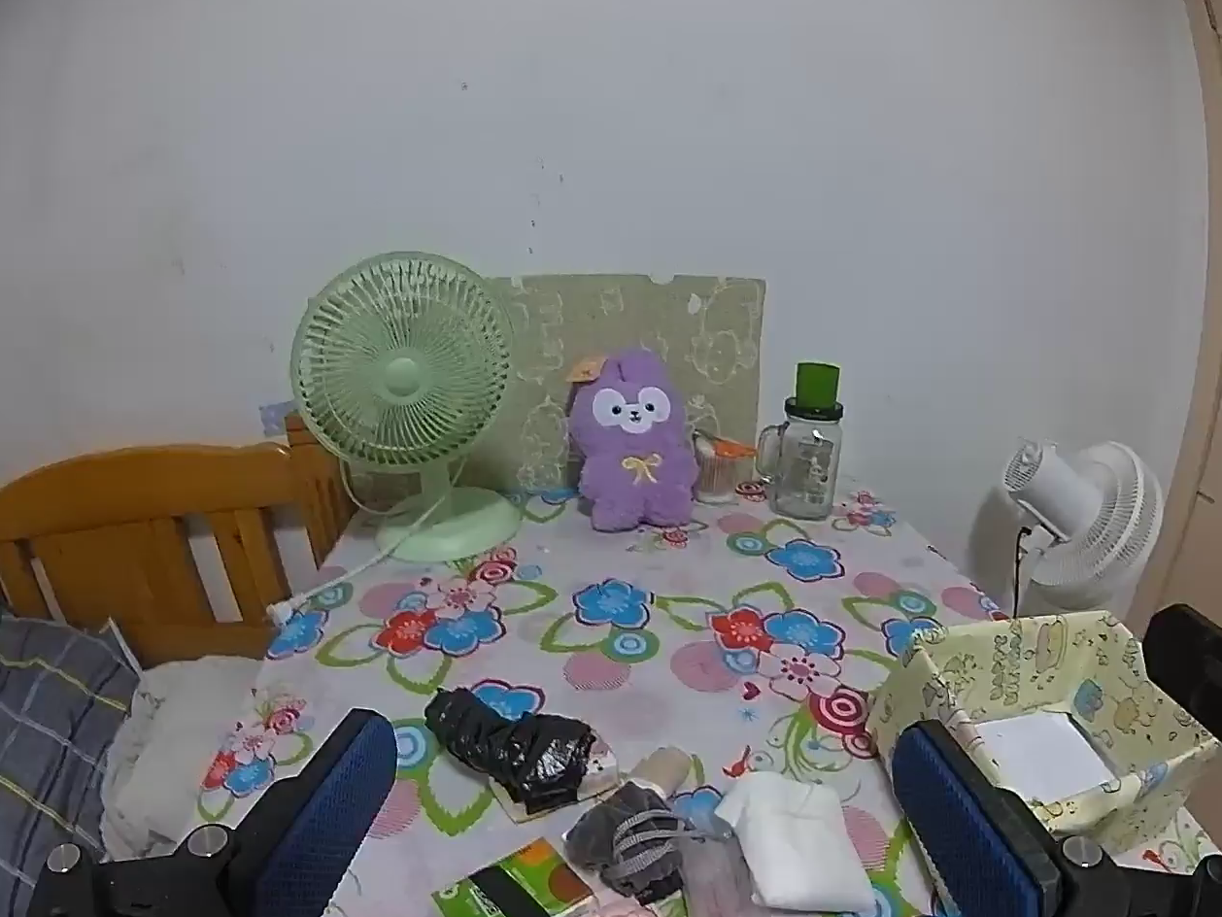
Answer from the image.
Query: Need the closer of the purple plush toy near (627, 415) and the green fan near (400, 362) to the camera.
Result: The green fan
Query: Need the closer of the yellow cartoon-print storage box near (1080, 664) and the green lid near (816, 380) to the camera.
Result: The yellow cartoon-print storage box
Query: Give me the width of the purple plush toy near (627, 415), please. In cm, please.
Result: 12.9 cm
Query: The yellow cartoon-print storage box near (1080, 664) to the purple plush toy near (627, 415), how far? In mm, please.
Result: 534 mm
